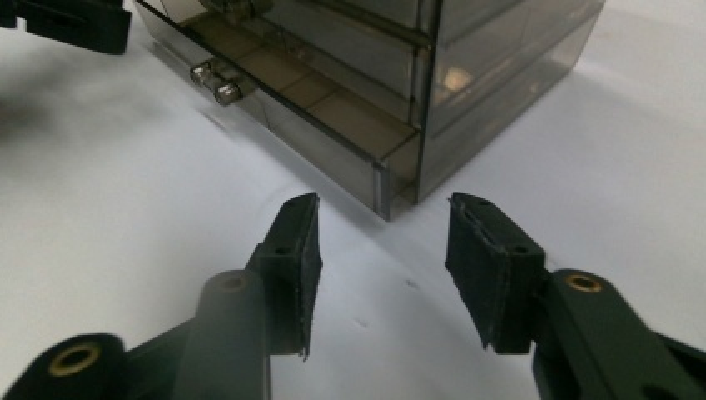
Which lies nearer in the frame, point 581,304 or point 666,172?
point 581,304

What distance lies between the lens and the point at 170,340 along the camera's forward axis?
0.207 ft

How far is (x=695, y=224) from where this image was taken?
136 mm

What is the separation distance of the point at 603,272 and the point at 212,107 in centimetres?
19.8

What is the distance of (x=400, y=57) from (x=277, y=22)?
0.231ft

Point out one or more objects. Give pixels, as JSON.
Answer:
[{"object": "bottom drawer", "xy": [333, 125]}, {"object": "clear drawer handle", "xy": [218, 82]}]

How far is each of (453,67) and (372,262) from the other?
0.073 metres

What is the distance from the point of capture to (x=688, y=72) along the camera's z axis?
0.621 ft

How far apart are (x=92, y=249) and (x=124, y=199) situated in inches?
1.04

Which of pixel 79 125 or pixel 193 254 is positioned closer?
pixel 193 254

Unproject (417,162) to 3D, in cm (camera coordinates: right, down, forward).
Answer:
(2.3, -1.3, 13.1)

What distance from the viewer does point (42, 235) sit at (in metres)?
0.156

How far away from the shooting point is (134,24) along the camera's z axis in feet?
0.895

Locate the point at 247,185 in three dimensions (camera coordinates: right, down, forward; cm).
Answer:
(-4.8, -0.6, 16.4)

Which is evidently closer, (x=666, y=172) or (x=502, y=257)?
(x=502, y=257)

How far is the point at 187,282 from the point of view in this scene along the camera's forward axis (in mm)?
137

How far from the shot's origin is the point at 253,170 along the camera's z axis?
16.9 centimetres

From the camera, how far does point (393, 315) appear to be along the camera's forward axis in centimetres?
12.3
